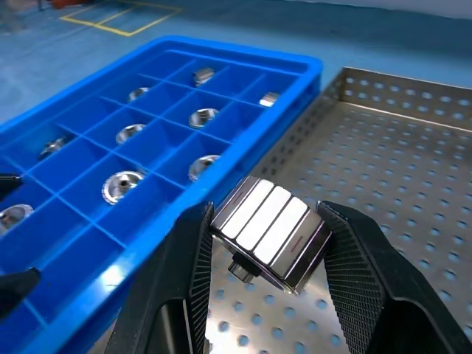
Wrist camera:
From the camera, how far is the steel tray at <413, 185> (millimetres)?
The camera sees the steel tray at <413, 185> at a depth of 260mm.
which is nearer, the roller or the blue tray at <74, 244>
The roller and the blue tray at <74, 244> differ in depth, and the closer of them is the roller.
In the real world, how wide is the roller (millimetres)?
The true width of the roller is 34mm.
